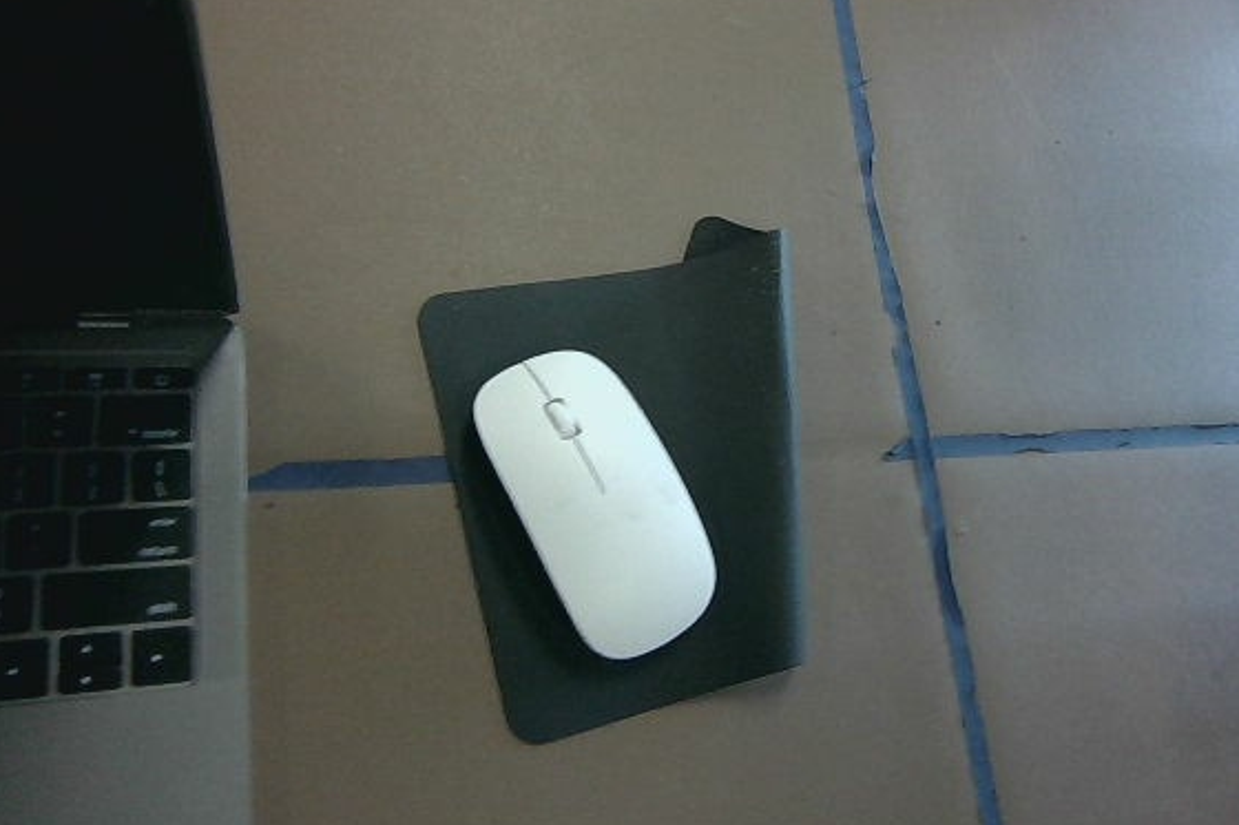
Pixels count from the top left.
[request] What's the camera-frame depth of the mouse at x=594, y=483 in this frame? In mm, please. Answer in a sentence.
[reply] Along the camera's viewing axis, the mouse at x=594, y=483 is 354 mm out.
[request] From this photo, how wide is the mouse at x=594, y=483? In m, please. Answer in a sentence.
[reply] From the image, the width of the mouse at x=594, y=483 is estimated at 0.057 m.
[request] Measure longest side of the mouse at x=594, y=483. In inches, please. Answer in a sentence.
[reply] The longest measurement of the mouse at x=594, y=483 is around 4.4 in.
